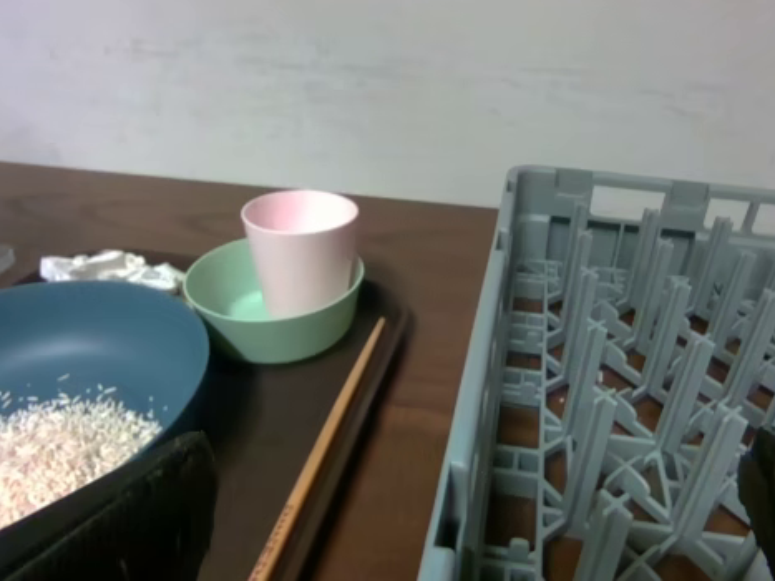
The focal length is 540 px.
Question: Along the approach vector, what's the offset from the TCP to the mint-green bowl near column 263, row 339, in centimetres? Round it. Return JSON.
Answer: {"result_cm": 22}

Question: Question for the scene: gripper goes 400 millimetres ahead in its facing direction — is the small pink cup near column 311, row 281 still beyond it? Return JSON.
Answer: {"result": false}

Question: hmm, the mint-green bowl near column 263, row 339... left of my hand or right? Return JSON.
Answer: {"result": "left"}

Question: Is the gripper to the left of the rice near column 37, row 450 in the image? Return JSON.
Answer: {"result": false}

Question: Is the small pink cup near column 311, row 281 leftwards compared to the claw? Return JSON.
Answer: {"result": true}

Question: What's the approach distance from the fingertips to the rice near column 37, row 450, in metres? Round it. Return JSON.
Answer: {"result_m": 0.14}

